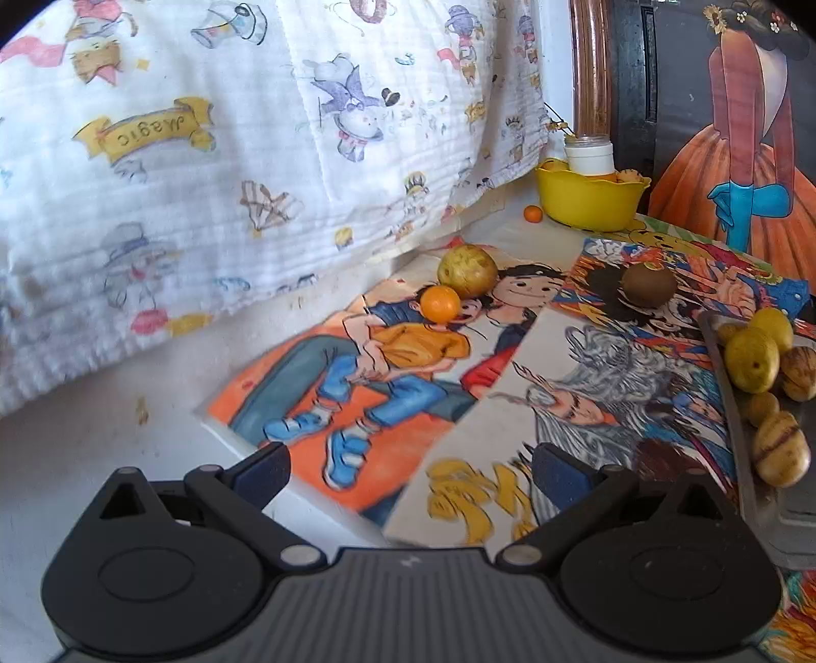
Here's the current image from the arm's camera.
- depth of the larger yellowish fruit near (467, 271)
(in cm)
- Approx. 34.0cm
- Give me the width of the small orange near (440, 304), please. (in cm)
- Approx. 3.7cm
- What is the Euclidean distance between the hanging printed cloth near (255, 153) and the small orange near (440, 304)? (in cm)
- Approx. 19.4cm
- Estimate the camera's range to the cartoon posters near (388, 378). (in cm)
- Approx. 26.3cm
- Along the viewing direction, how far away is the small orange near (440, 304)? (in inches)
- Approx. 12.6in
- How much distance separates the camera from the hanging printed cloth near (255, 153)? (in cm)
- Approx. 17.3cm
